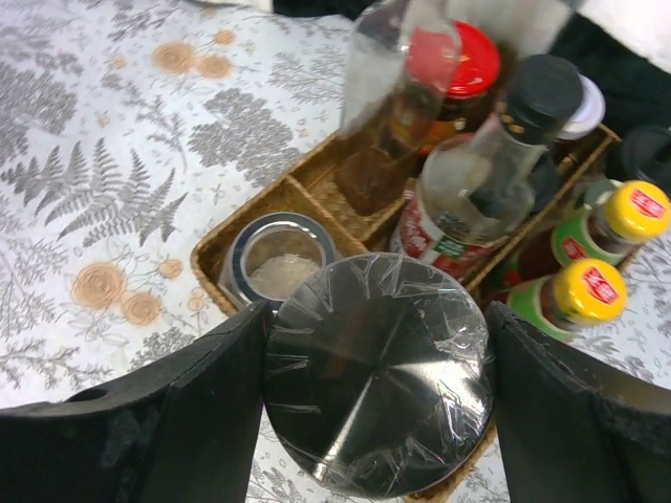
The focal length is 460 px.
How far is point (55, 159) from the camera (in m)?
0.398
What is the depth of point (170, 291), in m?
0.377
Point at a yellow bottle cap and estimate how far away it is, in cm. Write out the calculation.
Pixel: (587, 283)
Edges: (554, 299), (624, 284)
Apparent size = √((624 - 554)² + (299 - 284)²) = 72 px
True size ≈ 3.4 cm
Distance from the camera = focal length · true size / apparent size = 460 · 3.4 / 72 = 21.7 cm
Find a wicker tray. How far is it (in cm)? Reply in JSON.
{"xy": [300, 193], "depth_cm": 35.8}
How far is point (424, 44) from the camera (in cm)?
24.5
